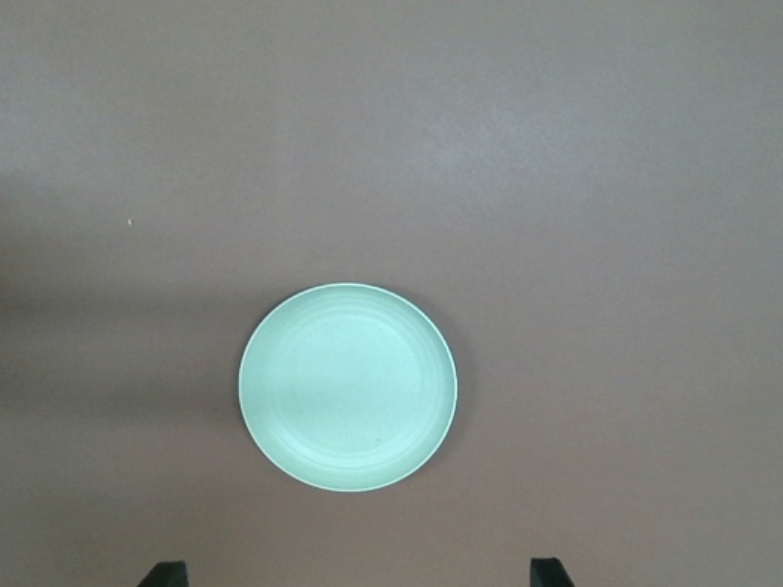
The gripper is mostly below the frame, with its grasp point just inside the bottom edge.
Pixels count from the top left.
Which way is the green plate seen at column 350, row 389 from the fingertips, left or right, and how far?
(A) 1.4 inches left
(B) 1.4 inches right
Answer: A
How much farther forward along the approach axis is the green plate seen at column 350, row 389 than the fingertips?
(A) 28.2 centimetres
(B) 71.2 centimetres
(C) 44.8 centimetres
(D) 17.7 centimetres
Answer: C
